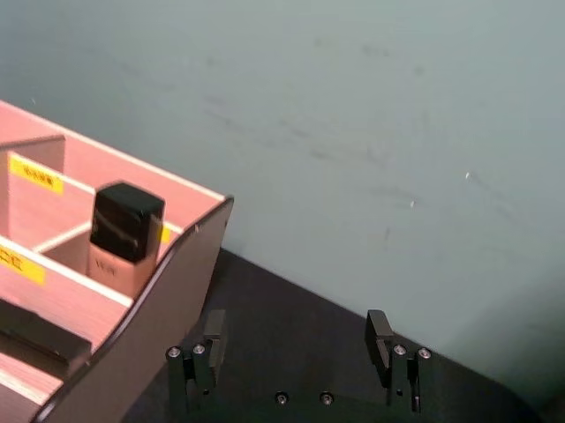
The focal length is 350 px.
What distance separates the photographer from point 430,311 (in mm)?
425

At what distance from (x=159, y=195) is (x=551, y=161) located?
370 millimetres

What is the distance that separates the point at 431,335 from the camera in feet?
1.426

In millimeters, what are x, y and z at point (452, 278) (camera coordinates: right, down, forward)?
(200, 79, 402)

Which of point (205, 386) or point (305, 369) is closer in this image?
point (205, 386)

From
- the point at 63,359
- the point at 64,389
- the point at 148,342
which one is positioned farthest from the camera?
the point at 148,342

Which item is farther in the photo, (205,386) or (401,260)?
(401,260)

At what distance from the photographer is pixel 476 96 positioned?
1.100ft

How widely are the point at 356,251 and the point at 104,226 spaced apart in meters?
0.296

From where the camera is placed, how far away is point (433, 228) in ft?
1.281

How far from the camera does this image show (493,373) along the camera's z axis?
0.425 meters

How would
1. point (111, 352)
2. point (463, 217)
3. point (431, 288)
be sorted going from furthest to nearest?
point (431, 288)
point (463, 217)
point (111, 352)

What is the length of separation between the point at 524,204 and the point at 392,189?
13.1 centimetres

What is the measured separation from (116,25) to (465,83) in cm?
41.4

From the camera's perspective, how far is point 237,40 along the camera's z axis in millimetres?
392

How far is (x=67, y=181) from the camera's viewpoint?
256 mm

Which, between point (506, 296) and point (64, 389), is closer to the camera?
point (64, 389)

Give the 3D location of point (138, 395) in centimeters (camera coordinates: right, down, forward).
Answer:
(-10.4, 13.5, 25.3)

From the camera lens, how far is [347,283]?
448mm

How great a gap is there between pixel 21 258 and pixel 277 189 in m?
0.281

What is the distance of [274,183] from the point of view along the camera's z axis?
43.5 centimetres

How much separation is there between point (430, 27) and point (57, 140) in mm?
357

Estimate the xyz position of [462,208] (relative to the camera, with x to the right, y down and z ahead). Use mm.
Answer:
(196, -3, 374)
